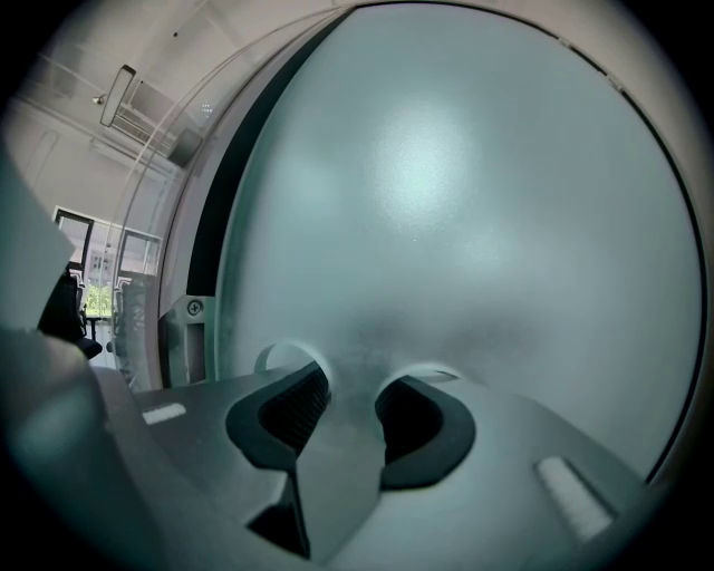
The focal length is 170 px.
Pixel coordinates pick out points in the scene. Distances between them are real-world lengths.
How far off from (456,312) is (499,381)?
0.201 feet

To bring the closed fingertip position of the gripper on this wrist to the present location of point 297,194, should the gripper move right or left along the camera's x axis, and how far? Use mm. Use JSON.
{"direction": "left", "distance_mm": 32}

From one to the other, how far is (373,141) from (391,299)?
0.109 m

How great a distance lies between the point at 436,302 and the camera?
0.289 ft

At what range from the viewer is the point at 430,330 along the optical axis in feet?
0.292

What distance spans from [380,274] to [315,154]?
0.099 m

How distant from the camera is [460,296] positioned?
8.5 centimetres

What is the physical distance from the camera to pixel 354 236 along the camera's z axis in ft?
0.324

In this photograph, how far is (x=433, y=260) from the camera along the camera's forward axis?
3.49 inches

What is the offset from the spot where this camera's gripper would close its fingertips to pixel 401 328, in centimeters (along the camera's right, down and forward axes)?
(3.4, -2.5, -1.3)

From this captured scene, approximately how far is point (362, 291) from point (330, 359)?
1.90 inches

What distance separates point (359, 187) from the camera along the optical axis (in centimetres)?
9.8

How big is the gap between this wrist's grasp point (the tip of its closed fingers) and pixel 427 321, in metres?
0.059

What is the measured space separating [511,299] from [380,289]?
0.082 m

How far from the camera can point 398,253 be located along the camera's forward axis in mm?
94

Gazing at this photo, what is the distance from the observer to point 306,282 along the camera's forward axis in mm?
103

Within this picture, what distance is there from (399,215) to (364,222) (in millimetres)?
22

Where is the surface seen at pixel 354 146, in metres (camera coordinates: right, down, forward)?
(0.000, -0.094, 0.099)

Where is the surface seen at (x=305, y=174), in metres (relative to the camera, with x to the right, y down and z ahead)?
(-0.035, -0.075, 0.104)

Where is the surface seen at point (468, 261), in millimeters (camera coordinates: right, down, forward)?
(64, -11, 84)

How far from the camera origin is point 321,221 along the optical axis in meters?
0.102
